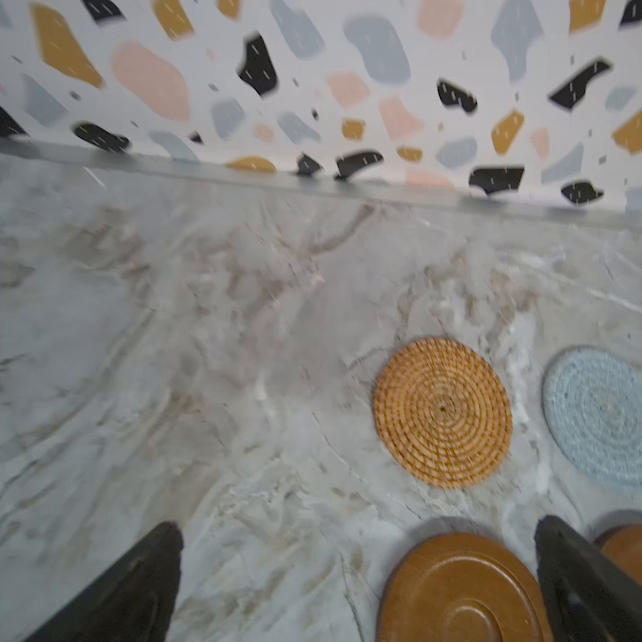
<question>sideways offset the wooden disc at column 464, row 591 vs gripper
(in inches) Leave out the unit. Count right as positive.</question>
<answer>+2.7</answer>
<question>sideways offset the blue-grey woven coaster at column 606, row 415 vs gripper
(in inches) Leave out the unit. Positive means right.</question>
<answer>+7.9</answer>
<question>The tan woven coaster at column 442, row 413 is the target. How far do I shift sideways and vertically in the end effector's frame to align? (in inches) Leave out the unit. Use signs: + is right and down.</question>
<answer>+2.7, +3.2</answer>
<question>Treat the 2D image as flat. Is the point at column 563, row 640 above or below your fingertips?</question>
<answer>below</answer>
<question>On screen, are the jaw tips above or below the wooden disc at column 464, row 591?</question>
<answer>above</answer>
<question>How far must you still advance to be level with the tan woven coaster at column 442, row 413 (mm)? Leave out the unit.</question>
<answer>157</answer>
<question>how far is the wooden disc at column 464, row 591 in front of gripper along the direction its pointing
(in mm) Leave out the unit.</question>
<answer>71</answer>
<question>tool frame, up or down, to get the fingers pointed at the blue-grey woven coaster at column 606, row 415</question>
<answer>down</answer>
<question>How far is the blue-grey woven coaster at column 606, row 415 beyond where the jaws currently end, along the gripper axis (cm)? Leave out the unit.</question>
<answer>16.6</answer>
